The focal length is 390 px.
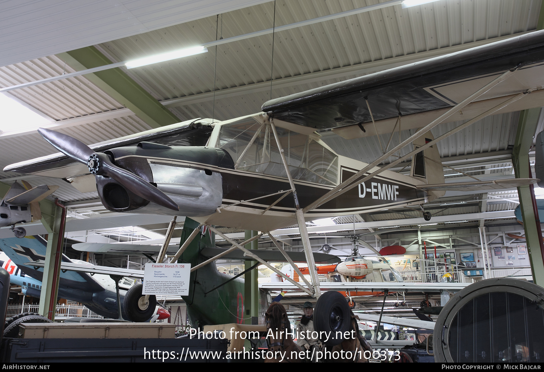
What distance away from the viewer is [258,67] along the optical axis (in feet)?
28.6

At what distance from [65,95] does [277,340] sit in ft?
27.1

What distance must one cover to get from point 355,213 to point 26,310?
25.9 m

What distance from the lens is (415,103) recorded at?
5.75m

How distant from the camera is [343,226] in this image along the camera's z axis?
1978 centimetres

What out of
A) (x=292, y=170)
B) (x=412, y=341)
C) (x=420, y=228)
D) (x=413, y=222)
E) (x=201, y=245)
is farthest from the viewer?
(x=420, y=228)

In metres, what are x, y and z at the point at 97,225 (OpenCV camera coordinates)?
(-6.29, 1.41, 13.98)

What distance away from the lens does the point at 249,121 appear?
5.88 m

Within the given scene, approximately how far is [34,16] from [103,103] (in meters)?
4.98

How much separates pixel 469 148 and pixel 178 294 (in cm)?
1015

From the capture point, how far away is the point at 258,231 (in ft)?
21.7

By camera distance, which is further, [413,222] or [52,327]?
[413,222]

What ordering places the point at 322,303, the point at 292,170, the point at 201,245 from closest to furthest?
the point at 322,303, the point at 292,170, the point at 201,245

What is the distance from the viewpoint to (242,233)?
21.0 meters

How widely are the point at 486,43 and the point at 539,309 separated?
21.2 feet

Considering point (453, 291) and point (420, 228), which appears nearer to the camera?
point (453, 291)

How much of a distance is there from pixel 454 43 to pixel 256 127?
15.5 feet

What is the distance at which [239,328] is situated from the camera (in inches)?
206

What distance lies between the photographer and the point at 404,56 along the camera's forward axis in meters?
8.04

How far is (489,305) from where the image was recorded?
3100mm

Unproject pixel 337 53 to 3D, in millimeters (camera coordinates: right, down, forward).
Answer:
(1372, -2774, 8156)

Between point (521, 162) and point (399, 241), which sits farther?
point (399, 241)

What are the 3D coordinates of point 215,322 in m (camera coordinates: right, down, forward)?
(-1.35, 3.26, 9.29)
